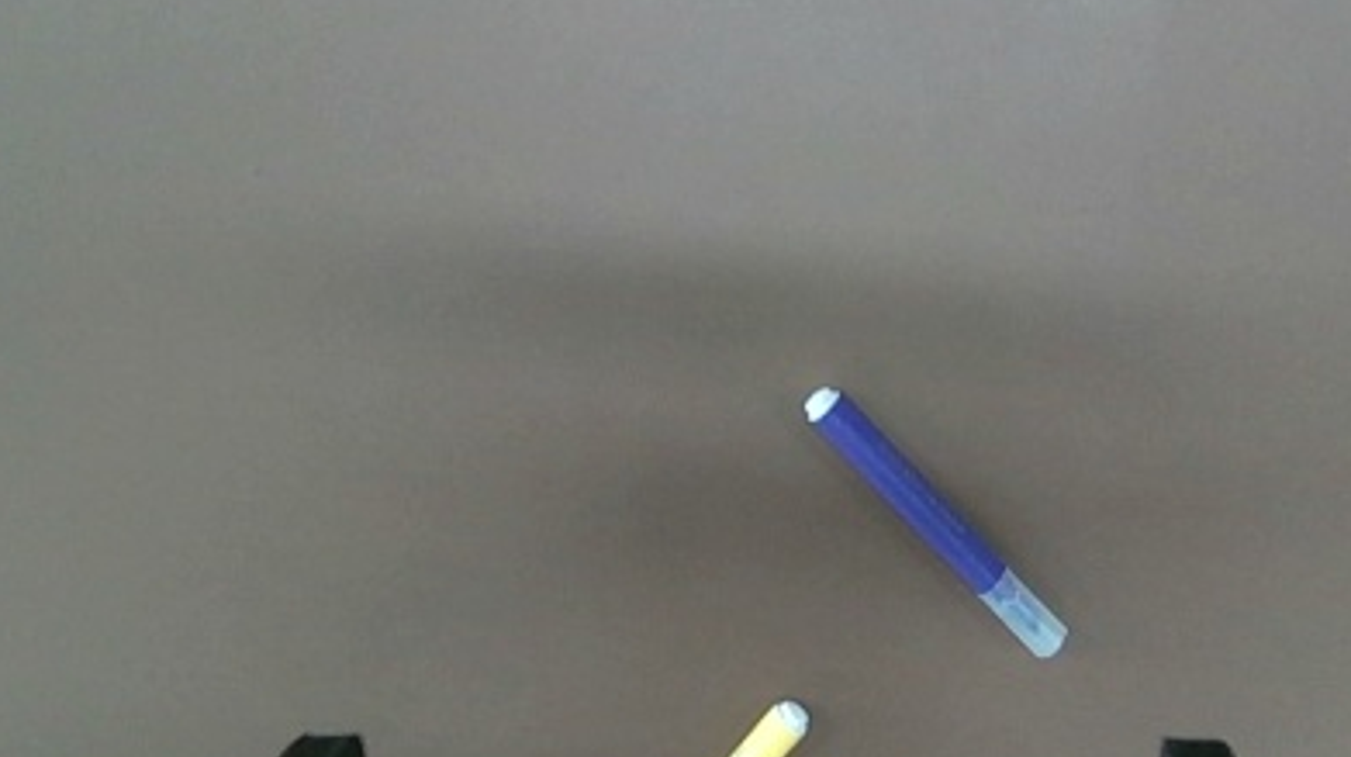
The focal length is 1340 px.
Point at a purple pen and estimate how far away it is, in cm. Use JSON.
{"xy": [834, 413], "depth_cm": 48.9}
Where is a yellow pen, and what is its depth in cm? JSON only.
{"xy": [775, 734], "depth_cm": 50.6}
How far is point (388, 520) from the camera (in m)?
0.504
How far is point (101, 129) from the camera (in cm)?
48.2
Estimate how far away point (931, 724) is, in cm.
51.5
